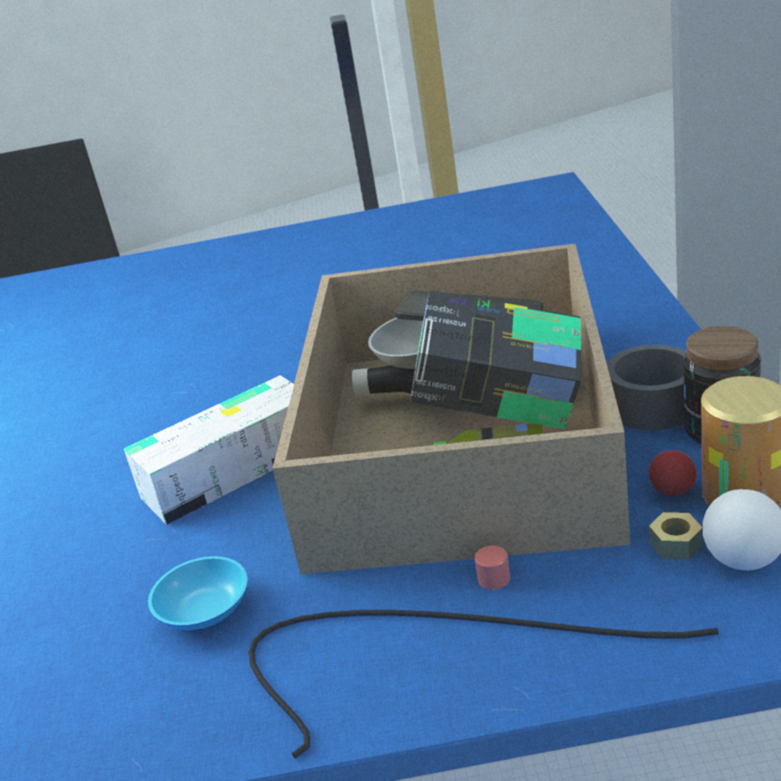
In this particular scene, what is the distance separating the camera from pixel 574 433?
2.859 ft

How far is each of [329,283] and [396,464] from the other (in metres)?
0.40

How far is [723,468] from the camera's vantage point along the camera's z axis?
904 mm

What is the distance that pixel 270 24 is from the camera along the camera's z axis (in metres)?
4.11

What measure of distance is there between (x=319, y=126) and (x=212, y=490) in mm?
3499

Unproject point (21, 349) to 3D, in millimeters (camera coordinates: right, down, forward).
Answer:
(-529, -59, 1489)

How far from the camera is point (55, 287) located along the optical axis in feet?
5.50

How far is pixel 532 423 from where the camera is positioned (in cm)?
102.3

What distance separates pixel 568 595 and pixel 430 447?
0.17m

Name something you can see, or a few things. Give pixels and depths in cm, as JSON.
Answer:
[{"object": "bowl", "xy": [198, 593], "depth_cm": 95.3}]

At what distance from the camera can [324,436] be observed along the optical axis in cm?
109.6

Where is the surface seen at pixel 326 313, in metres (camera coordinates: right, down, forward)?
(-0.073, -0.088, 1.185)

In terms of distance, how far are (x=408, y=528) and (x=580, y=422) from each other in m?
0.27

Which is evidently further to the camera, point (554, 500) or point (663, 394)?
point (663, 394)

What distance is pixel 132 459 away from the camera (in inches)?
41.89

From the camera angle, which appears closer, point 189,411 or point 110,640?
point 110,640

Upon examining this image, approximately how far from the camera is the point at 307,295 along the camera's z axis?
1493 mm

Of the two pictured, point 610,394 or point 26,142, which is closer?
point 610,394
